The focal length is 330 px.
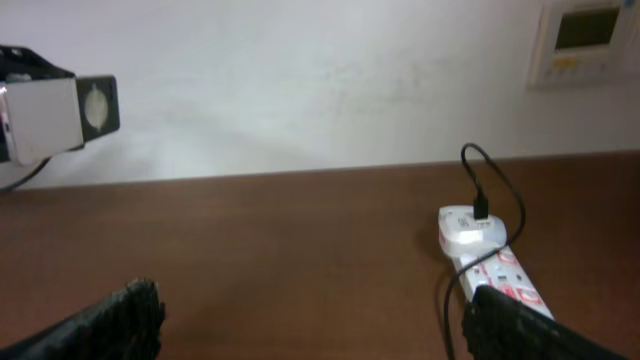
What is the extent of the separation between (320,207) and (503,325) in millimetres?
463

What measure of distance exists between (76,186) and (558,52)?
3.164 ft

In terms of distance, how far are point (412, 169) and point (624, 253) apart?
320mm

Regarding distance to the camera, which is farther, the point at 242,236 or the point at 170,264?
the point at 242,236

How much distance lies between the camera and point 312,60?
0.559m

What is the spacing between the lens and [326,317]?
0.348m

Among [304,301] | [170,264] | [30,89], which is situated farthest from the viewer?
[170,264]

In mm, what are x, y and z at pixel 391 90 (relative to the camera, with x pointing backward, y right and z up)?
(-573, 131, 157)

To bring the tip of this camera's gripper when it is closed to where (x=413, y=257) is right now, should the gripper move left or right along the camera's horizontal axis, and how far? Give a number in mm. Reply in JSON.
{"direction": "right", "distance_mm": 123}

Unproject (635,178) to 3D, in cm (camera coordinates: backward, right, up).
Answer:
(-51.9, 51.3, 0.1)

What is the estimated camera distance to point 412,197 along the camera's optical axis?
21.17 inches

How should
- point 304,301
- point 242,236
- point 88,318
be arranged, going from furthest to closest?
point 242,236 → point 304,301 → point 88,318

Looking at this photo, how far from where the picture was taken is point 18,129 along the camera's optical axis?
27.4 centimetres

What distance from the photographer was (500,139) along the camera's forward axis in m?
0.602

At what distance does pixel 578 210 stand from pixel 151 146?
749 mm

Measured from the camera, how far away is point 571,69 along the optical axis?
524mm

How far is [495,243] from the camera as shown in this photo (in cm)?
35.6

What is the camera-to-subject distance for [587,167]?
0.565m

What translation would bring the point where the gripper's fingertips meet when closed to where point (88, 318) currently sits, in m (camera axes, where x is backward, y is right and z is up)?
(0.027, -0.048, 0.005)

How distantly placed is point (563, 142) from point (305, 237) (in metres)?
0.514

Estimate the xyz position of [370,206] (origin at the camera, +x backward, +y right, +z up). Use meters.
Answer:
(-0.527, 0.086, -0.044)

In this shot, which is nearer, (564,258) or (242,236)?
(564,258)

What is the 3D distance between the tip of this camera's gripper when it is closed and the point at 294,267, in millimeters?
336

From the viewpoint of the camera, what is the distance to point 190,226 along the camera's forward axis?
530 millimetres

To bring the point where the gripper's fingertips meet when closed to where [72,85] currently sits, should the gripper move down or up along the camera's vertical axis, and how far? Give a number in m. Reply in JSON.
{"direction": "up", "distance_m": 0.131}

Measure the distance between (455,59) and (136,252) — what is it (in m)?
0.594

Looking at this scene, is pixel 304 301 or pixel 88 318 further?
pixel 304 301
